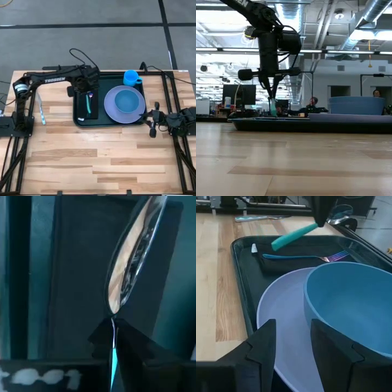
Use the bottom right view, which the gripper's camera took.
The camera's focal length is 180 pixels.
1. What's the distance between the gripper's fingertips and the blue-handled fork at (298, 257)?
0.333 metres
